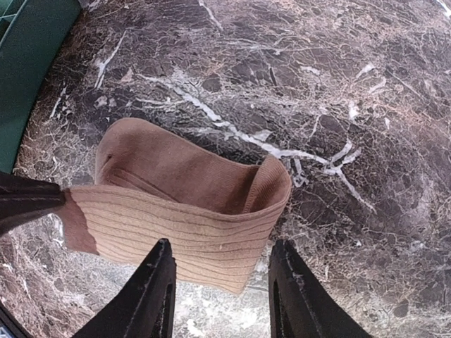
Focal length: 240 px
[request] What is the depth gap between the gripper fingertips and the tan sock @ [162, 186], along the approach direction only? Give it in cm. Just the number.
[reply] 9.1
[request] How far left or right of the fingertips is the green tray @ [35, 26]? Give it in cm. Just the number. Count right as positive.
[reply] -20.9
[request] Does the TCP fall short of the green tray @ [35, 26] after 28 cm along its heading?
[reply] Nope.
